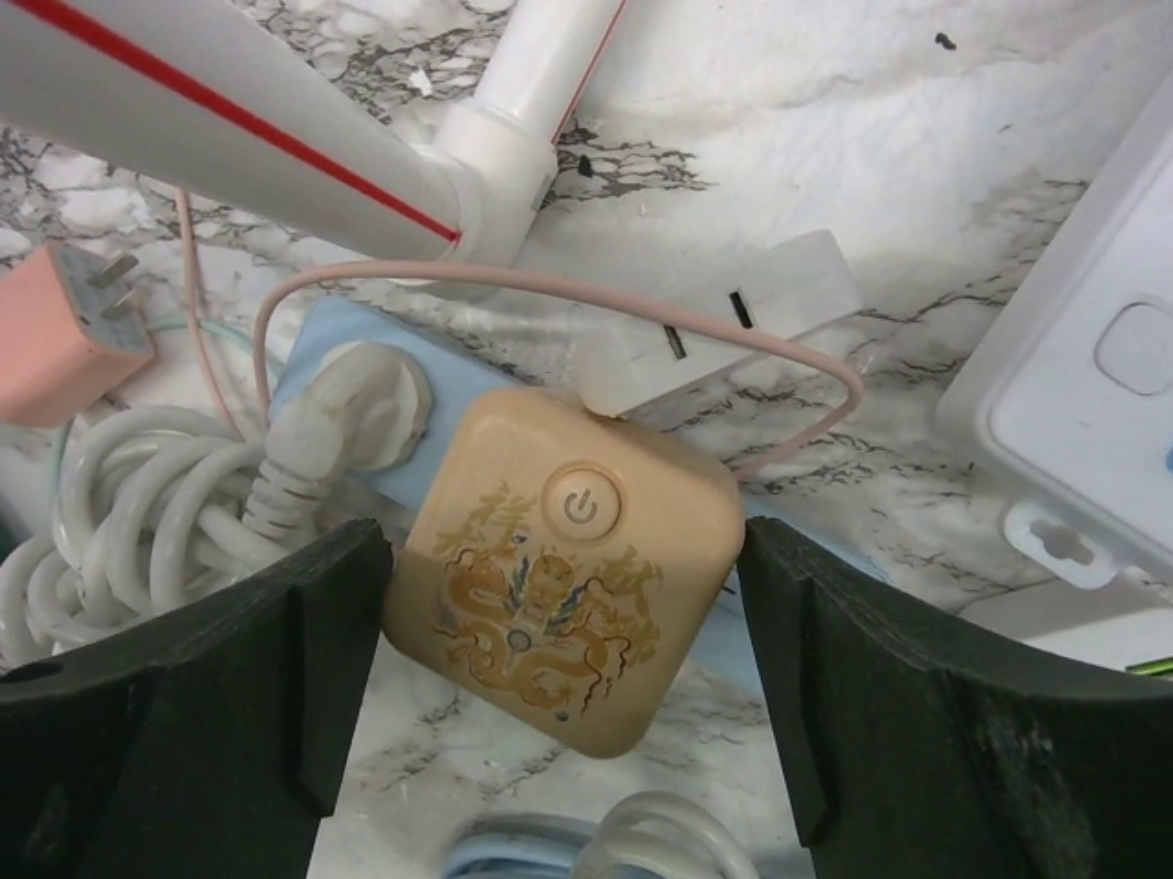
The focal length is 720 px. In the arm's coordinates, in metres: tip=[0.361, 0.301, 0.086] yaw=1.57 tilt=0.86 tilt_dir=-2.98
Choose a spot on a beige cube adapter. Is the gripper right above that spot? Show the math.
Beige cube adapter: at (569, 557)
Going straight down, the gripper lands at: (562, 538)
Gap right in the picture ≈ 0.006 m
Gap up in the picture ≈ 0.000 m
Picture right, in the arm's axes = (cos(yaw), sin(yaw)) = (cos(1.57), sin(1.57)) = (0.001, 1.000)
Picture up, in the arm's axes = (-sin(yaw), cos(yaw)) = (-1.000, 0.001)
Move = gap right × picture right + gap up × picture up = 0.006 × (0.001, 1.000) + 0.000 × (-1.000, 0.001) = (0.000, 0.006) m
Goal = tip + move = (0.361, 0.301) + (0.000, 0.006) = (0.361, 0.307) m
Length of the move = √(0.000² + 0.006²) = 0.006 m
Lined up (within 0.02 m)? 0.006 < 0.02, so yes
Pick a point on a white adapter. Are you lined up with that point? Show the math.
White adapter: at (792, 288)
Going straight down, the gripper lands at: (562, 538)
Gap right in the picture ≈ 0.045 m
Gap up in the picture ≈ 0.047 m
Picture right, in the arm's axes = (cos(yaw), sin(yaw)) = (cos(1.57), sin(1.57)) = (0.001, 1.000)
Picture up, in the arm's axes = (-sin(yaw), cos(yaw)) = (-1.000, 0.001)
Move = gap right × picture right + gap up × picture up = 0.045 × (0.001, 1.000) + 0.047 × (-1.000, 0.001) = (-0.047, 0.045) m
Goal = tip + move = (0.361, 0.301) + (-0.047, 0.045) = (0.314, 0.346) m
Length of the move = √((-0.047)² + 0.045²) = 0.065 m
Lined up (within 0.02 m)? 0.065 ≥ 0.02, so no
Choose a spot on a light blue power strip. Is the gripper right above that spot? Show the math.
Light blue power strip: at (336, 321)
Going straight down, the gripper lands at: (562, 538)
Gap right in the picture ≈ -0.072 m
Gap up in the picture ≈ 0.053 m
Picture right, in the arm's axes = (cos(yaw), sin(yaw)) = (cos(1.57), sin(1.57)) = (0.001, 1.000)
Picture up, in the arm's axes = (-sin(yaw), cos(yaw)) = (-1.000, 0.001)
Move = gap right × picture right + gap up × picture up = -0.072 × (0.001, 1.000) + 0.053 × (-1.000, 0.001) = (-0.053, -0.072) m
Goal = tip + move = (0.361, 0.301) + (-0.053, -0.072) = (0.308, 0.229) m
Length of the move = √((-0.053)² + (-0.072)²) = 0.089 m
Lined up (within 0.02 m)? 0.089 ≥ 0.02, so no
